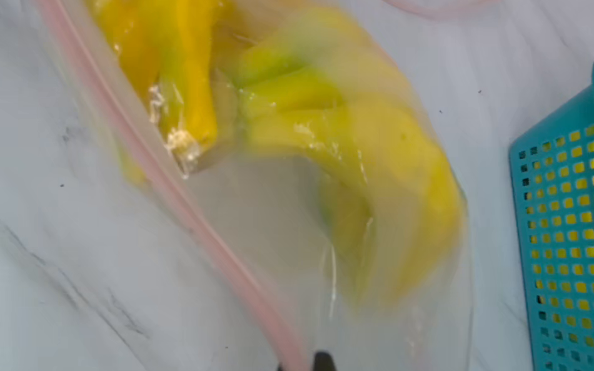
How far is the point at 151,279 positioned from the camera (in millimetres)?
239

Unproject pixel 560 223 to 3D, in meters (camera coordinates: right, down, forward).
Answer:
(0.196, 0.025, 0.312)

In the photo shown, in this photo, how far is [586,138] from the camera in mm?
283

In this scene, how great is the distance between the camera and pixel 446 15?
0.360m

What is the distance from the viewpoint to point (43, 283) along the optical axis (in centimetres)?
21.9

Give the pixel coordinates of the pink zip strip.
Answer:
[134,137]

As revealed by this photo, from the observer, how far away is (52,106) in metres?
0.231

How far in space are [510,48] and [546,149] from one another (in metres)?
0.116

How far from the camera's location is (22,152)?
22.3 cm

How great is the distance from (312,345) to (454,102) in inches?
8.51

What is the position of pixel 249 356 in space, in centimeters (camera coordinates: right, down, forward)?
(-2.8, 9.1, 25.3)

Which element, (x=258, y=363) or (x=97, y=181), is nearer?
(x=97, y=181)

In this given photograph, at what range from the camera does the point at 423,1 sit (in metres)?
0.351

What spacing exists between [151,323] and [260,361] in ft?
0.217

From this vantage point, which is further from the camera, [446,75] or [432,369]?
[446,75]

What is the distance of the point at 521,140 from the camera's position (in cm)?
34.8

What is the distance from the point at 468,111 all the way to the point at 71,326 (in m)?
0.319

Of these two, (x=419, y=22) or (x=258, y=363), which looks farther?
(x=419, y=22)
